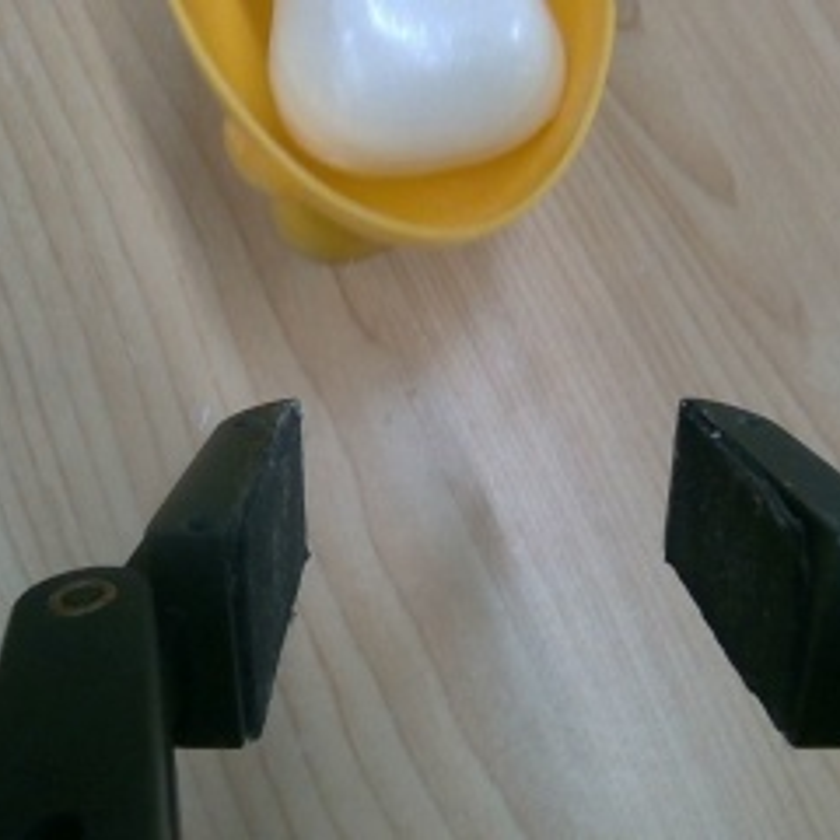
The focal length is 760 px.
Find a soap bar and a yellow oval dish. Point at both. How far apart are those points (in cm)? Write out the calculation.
Soap bar: at (418, 82), depth ≈ 12.0 cm
Yellow oval dish: at (351, 215), depth ≈ 11.8 cm
Gap across the image ≈ 2.4 cm
Depth gap = 12.0 - 11.8 = 0.2 cm
Total distance = √(gap across the image² + depth gap²) = √(2.4² + 0.2²) = 2.4 cm
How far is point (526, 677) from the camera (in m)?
0.157
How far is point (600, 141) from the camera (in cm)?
18.0
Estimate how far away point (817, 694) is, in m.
0.073
